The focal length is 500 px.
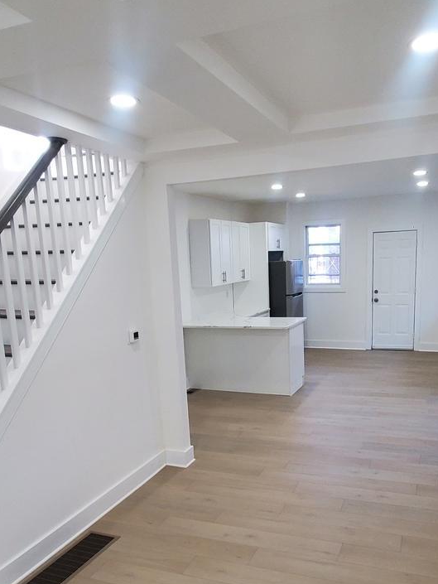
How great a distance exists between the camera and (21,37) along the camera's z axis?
6.16ft

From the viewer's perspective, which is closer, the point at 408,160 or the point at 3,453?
the point at 3,453

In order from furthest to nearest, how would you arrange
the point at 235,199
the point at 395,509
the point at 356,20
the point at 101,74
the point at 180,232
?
the point at 235,199 > the point at 180,232 > the point at 395,509 > the point at 101,74 > the point at 356,20

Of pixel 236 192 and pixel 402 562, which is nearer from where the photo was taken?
pixel 402 562

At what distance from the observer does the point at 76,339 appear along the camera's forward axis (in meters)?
3.15

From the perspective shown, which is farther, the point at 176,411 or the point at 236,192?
the point at 236,192

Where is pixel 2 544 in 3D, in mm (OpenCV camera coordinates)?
(-1142, 1354, 2522)

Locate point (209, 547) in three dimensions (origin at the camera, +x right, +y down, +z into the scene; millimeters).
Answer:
(-51, 1535, 2792)

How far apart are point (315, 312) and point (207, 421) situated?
4.32 meters

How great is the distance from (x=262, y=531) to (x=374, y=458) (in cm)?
148

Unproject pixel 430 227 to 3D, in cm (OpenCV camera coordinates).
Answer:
(336, -93, 809)

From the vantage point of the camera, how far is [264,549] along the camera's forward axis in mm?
2733

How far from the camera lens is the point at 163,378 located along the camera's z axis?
4.07 metres

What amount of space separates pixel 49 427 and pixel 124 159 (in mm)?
1965

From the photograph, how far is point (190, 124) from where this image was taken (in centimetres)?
345

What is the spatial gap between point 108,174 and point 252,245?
157 inches

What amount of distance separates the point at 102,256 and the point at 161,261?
2.08 feet

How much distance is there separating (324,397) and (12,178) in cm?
396

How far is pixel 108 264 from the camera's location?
351 cm

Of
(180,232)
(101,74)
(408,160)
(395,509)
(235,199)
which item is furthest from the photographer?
(235,199)

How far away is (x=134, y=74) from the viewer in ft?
7.36

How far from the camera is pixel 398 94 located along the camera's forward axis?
9.78ft

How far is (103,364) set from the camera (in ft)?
11.1
